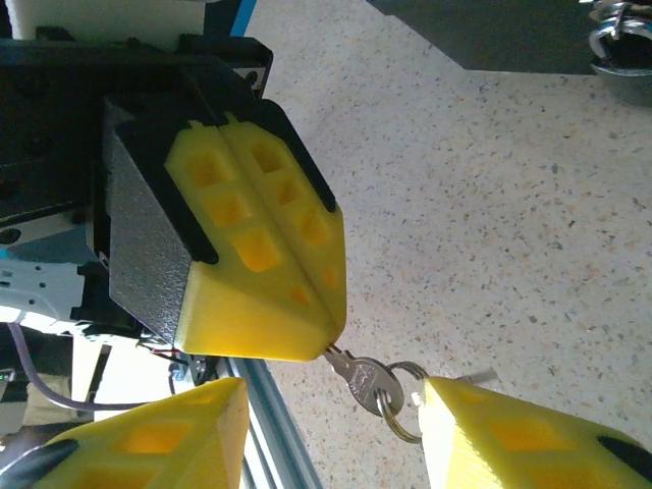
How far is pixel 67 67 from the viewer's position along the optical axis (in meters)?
0.088

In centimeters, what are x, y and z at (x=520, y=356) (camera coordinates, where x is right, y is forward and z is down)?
(9.4, 19.3, 5.2)

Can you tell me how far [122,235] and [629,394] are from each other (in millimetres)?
191

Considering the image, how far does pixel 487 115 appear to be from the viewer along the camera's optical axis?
0.231 metres

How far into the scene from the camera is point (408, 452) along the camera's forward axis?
23.4cm

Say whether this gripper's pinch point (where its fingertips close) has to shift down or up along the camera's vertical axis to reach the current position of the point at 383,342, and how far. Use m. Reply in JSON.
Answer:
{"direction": "down", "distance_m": 0.028}

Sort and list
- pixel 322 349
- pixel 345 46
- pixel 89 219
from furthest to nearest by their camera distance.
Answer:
pixel 345 46, pixel 89 219, pixel 322 349

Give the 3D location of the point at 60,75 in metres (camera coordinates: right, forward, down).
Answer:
(-0.060, 0.088, -0.039)

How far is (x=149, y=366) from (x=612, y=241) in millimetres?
677

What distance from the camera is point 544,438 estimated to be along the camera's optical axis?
0.067 m

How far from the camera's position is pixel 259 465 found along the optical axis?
1.162 ft

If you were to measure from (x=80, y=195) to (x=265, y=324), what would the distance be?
71mm

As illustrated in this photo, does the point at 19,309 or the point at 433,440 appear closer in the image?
the point at 433,440

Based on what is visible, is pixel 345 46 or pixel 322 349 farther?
pixel 345 46

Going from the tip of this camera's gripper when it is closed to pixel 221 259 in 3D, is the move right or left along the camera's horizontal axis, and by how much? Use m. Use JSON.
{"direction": "left", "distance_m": 0.025}

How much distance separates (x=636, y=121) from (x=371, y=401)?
0.555ft

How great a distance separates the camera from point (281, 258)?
0.097 meters

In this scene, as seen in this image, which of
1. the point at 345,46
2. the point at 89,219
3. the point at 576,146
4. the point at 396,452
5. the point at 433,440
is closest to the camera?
the point at 433,440

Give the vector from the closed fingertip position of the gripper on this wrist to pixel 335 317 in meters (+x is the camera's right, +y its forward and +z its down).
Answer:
(0.001, 0.008, -0.017)

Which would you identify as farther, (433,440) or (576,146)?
(576,146)

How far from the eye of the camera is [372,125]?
0.311 metres

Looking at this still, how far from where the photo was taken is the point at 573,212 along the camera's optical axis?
185 millimetres

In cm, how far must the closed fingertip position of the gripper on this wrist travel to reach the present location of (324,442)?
22.7

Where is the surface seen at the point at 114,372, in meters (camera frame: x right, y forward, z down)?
(-0.460, 0.854, 0.267)

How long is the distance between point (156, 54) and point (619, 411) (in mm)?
208

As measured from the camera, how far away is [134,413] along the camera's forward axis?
0.072 metres

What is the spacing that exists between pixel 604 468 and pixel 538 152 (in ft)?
0.597
